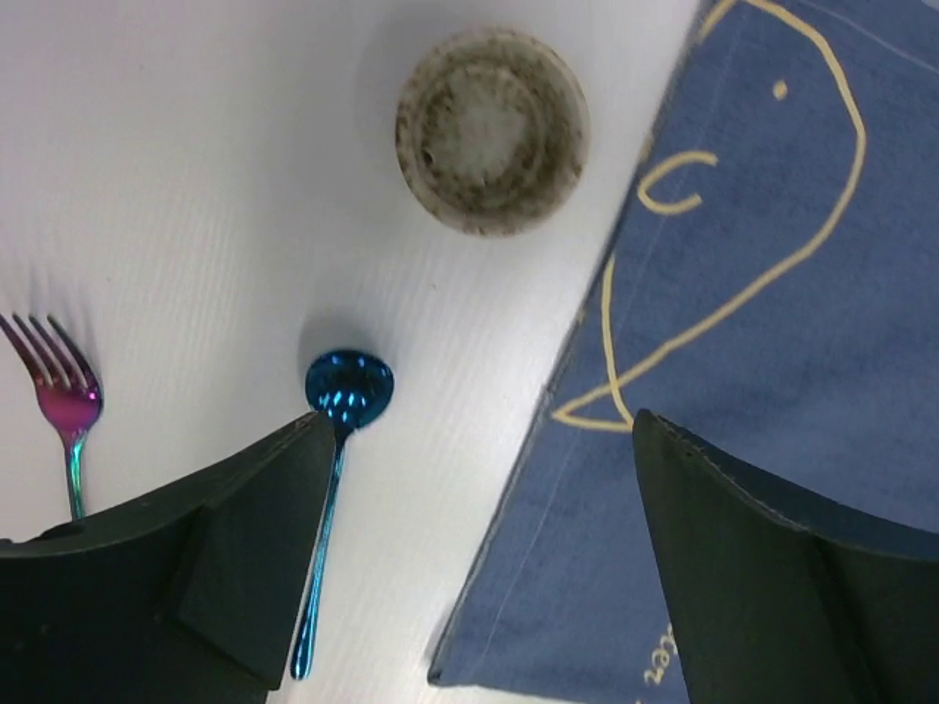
To close up the packing gap between the gripper and the spoon at <349, 385>, which direction should the spoon at <349, 385> be pushed, as seen from the camera, right or left?
(A) right
(B) left
Answer:
(A) right
From the camera's view, is it false that the spoon at <349, 385> is to the left of the gripper?
(A) yes
(B) no
Answer:
(B) no
